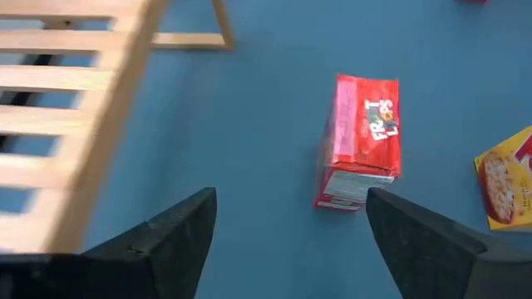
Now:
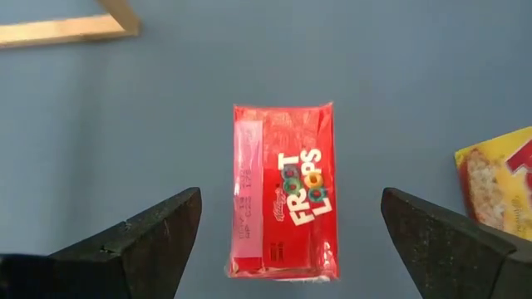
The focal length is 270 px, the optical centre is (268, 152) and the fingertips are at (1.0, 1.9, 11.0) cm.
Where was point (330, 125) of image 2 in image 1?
[397, 91]
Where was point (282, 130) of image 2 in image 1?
[367, 89]
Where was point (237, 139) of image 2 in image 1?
[339, 90]
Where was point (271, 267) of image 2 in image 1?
[358, 163]
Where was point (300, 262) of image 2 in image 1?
[377, 162]
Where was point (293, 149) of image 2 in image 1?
[375, 98]
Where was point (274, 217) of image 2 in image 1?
[361, 134]
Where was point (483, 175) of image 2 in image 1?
[497, 171]
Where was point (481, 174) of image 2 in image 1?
[496, 170]
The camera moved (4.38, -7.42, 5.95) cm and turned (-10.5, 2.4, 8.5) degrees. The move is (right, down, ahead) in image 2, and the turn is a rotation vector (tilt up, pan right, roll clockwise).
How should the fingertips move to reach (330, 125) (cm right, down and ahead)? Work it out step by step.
Match in image 1: (397, 91)
Lens distortion: small
Corrected for the turn = (397, 91) rotated by (10.5, -2.4, -8.5) degrees = (377, 19)
Shift in y = 19 - 125 = -106 px
Pixels from centre = 19 - 152 = -133 px
Depth = (focal length × move down - pixels from centre × move ahead) / shift = (270 × (-7.42) - (-133) × 5.95) / (-106) = (-2003.4 - (-791.35)) / (-106) = -1212.05 / (-106) = 11.4 cm
Right of the camera = (x - centre x) × depth / focal length = (330 - 268) × 11.4 / 270 = 2.6 cm
Down from the camera = (y - centre y) × depth / focal length = (125 - 152) × 11.4 / 270 = -1.1 cm
From the fingertips = (right, down, depth) - fingertips = (2.6, -1.1, 11.4) - (1.0, 1.9, 11.0) = (1.6, -3.0, 0.4) cm
Is that point where the fingertips would close? no
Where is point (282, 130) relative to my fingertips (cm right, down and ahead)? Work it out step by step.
Match in image 1: (367, 89)
Lens distortion: small
Corrected for the turn = (367, 89) rotated by (10.5, -2.4, -8.5) degrees = (346, 21)
Shift in y = 21 - 130 = -109 px
Pixels from centre = 21 - 152 = -131 px
Depth = (focal length × move down - pixels from centre × move ahead) / shift = (270 × (-7.42) - (-131) × 5.95) / (-109) = (-2003.4 - (-779.45)) / (-109) = -1223.95 / (-109) = 11.2 cm
Right of the camera = (x - centre x) × depth / focal length = (282 - 268) × 11.2 / 270 = 0.6 cm
Down from the camera = (y - centre y) × depth / focal length = (130 - 152) × 11.2 / 270 = -0.9 cm
From the fingertips = (right, down, depth) - fingertips = (0.6, -0.9, 11.2) - (1.0, 1.9, 11.0) = (-0.4, -2.8, 0.2) cm
Is that point where the fingertips would close? no
